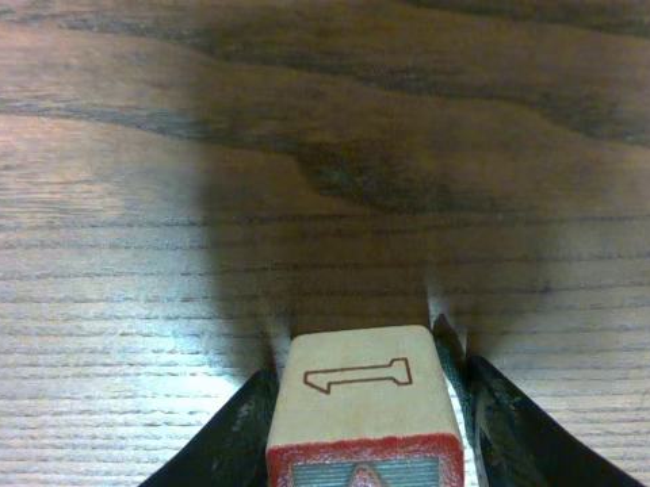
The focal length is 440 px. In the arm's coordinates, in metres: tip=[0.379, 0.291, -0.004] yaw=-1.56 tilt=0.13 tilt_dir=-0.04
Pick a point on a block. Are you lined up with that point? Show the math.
Block: at (364, 432)
Where the gripper would land: (357, 393)
Offset right in the picture: about 0.001 m
Offset up in the picture: about 0.015 m (as if seen from straight overhead; perspective puts the point's pixel below the landing spot)
Picture right, in the arm's axes = (cos(yaw), sin(yaw)) = (cos(-1.56), sin(-1.56)) = (0.011, -1.000)
Picture up, in the arm's axes = (-sin(yaw), cos(yaw)) = (1.000, 0.011)
Move = offset right * picture right + offset up * picture up = 0.001 * (0.011, -1.000) + 0.015 * (1.000, 0.011) = (0.015, -0.001) m
Goal = tip + move = (0.379, 0.291) + (0.015, -0.001) = (0.394, 0.290) m
Length of the move = sqrt(0.015^2 + (-0.001)^2) = 0.015 m
Lined up (within 0.02 m)? 0.015 < 0.02, so yes
